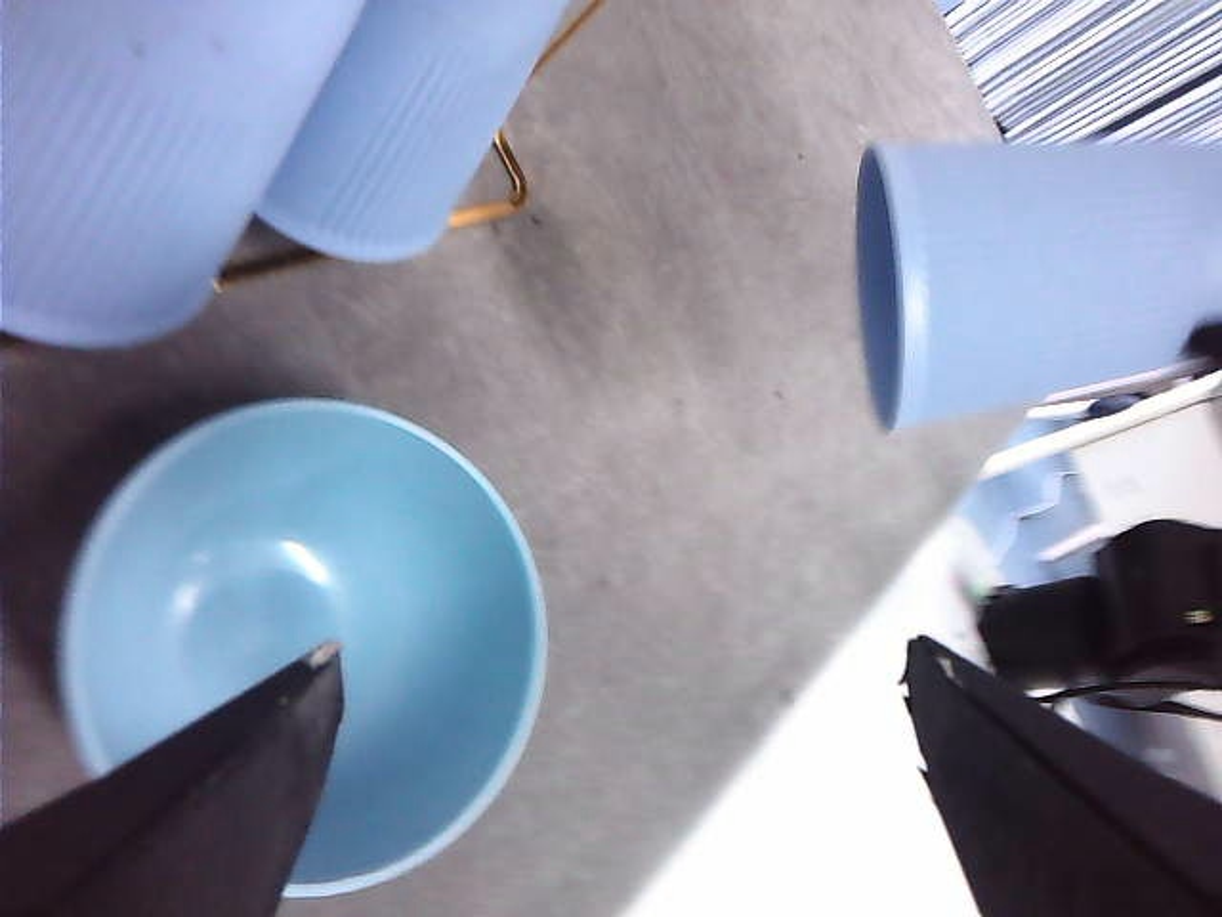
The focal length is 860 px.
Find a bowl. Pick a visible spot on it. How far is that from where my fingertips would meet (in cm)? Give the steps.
Where the fingertips would meet: at (632, 667), depth ≈ 12.3 cm
Bowl: at (287, 629), depth ≈ 25.5 cm
Forward = object depth - fingertip depth = 25.5 - 12.3 = 13.2 cm
Right of the fingertips ≈ -10.0 cm
Down from the fingertips ≈ 2.0 cm
Distance = sqrt(forward^2 + right^2 + down^2) = sqrt(13.2^2 + (-10.0)^2 + 2.0^2) = 16.7 cm
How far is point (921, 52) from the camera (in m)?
0.77
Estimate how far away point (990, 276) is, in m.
0.22
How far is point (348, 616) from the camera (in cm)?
26.5
